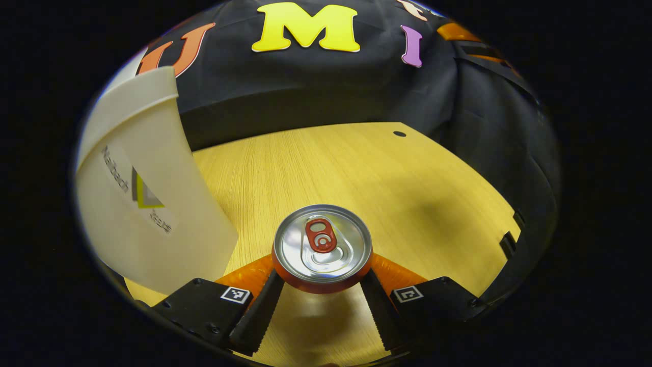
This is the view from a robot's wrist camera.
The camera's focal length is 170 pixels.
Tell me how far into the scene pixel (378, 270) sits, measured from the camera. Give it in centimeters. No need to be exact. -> Close to 10 centimeters.
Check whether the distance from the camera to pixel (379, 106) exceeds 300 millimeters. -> Yep
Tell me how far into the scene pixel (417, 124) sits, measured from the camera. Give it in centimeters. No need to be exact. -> It's roughly 65 centimeters from the lens.
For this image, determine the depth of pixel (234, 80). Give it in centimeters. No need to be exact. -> Somewhere near 30 centimeters.
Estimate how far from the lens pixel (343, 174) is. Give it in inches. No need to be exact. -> I'd say 14 inches.
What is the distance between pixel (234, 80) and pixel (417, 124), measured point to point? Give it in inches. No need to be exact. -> Looks like 31 inches.
